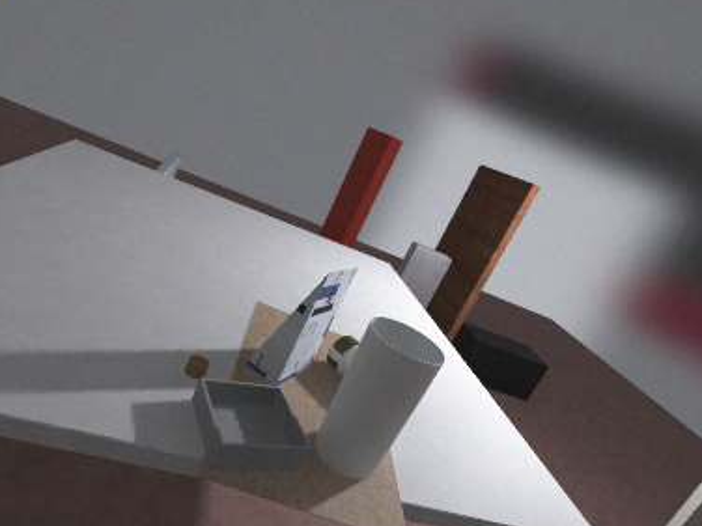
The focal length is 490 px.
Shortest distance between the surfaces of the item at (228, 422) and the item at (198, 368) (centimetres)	4.8
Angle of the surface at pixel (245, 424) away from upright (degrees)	90
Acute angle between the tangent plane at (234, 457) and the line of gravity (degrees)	0
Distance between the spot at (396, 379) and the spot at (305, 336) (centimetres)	21.0
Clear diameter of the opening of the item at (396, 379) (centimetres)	10.6
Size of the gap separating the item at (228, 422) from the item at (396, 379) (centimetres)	3.8
